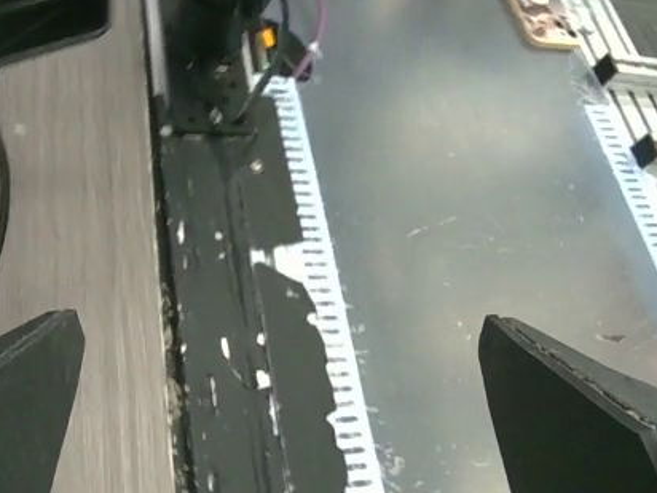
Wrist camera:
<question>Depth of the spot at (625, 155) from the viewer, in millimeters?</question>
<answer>753 millimeters</answer>
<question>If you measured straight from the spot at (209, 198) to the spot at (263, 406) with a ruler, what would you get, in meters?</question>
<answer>0.167 meters</answer>
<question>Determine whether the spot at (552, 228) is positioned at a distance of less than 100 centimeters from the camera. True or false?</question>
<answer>true</answer>
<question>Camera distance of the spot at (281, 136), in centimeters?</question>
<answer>59.1 centimeters</answer>
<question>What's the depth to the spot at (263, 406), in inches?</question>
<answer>18.5 inches</answer>
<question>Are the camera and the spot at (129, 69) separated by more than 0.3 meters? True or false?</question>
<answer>true</answer>
